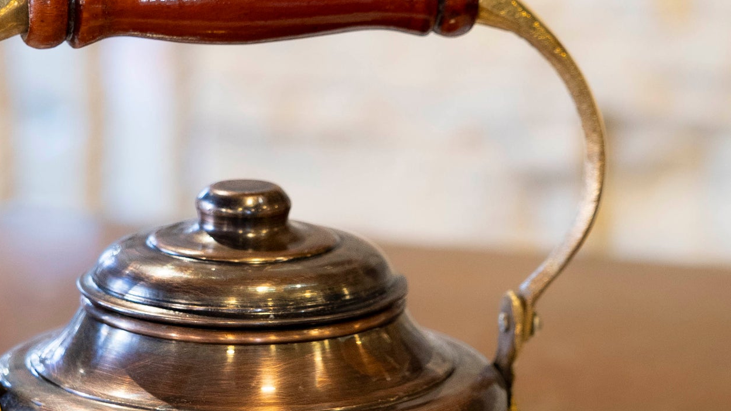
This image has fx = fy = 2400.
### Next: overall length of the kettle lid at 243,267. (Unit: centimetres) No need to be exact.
8

